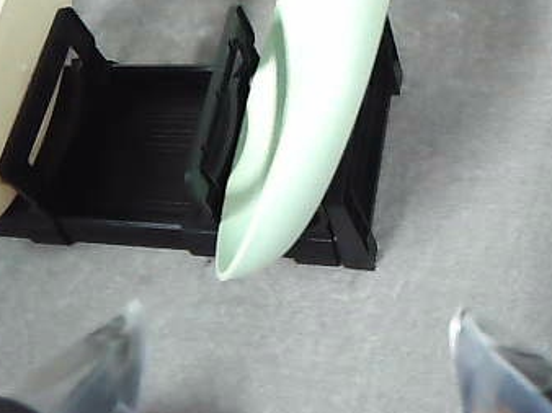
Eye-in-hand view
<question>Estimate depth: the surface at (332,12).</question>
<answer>~22.6 centimetres.</answer>
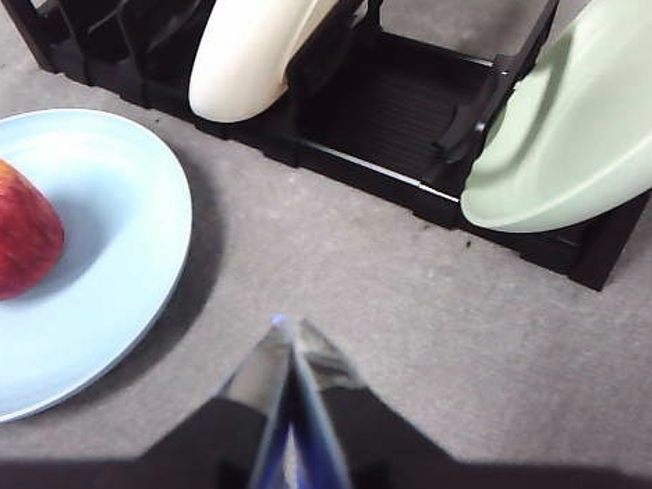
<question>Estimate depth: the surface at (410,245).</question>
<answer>~34.2 centimetres.</answer>
